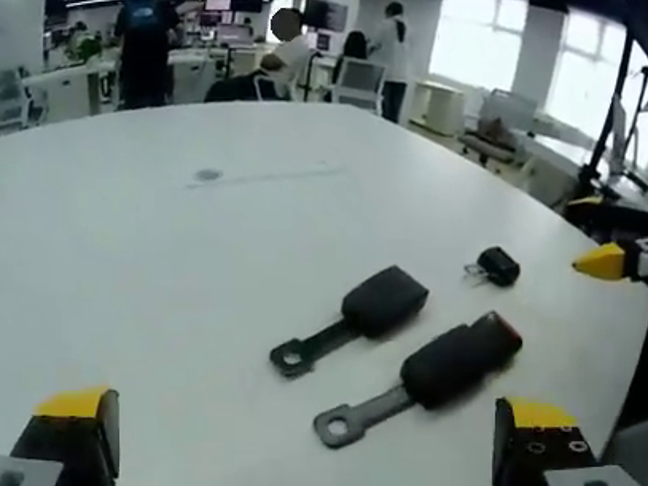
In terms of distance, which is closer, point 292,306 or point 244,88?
point 292,306

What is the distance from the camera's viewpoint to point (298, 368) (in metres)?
0.245

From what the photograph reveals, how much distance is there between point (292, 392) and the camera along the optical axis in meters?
0.232

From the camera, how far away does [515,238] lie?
521mm

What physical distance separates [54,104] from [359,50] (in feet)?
10.157

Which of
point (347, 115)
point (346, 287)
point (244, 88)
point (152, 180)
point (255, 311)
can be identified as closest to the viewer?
point (255, 311)

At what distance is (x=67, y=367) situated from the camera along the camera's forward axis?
0.641 ft

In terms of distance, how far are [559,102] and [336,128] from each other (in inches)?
161.73

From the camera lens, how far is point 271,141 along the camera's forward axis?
738mm

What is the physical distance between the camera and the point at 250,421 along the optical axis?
0.205 metres

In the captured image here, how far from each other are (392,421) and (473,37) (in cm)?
549.0

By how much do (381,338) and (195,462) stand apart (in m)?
0.188

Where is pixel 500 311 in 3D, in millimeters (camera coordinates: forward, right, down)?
(349, 206, 79)

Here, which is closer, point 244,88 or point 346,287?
point 346,287

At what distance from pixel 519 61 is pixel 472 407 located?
498.1cm

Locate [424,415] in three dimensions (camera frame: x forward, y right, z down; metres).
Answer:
(0.229, 0.079, 0.132)

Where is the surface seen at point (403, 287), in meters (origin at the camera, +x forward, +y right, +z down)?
(0.311, 0.075, 0.042)

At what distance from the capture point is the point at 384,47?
10.651 ft

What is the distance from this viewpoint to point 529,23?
10.692ft

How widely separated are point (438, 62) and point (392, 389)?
18.550ft

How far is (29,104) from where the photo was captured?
6.001ft

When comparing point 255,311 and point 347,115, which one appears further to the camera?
point 347,115

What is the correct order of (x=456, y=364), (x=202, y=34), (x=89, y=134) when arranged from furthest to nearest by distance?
(x=202, y=34) → (x=89, y=134) → (x=456, y=364)
